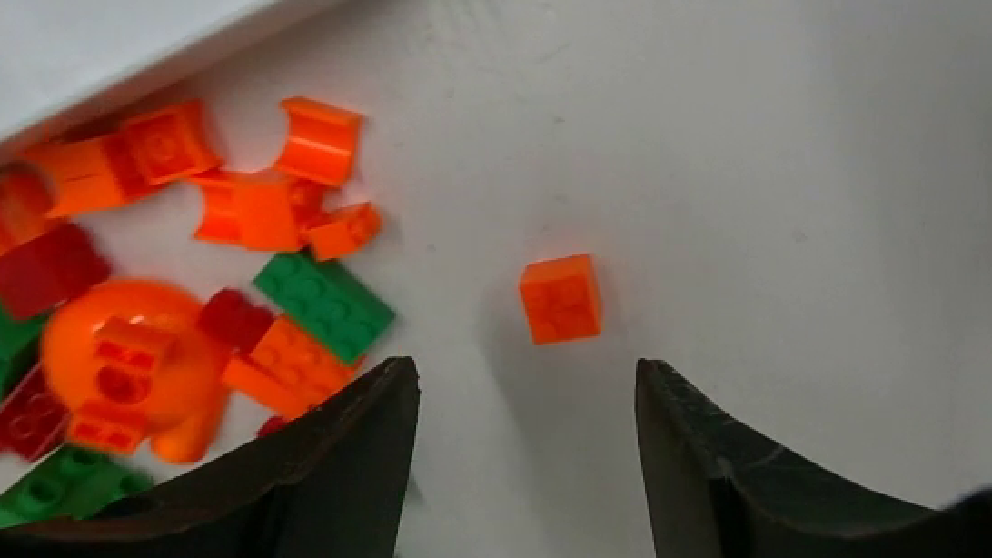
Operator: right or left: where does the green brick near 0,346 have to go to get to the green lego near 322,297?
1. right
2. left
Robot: 1
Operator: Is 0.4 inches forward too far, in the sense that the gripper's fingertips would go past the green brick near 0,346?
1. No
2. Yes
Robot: 1
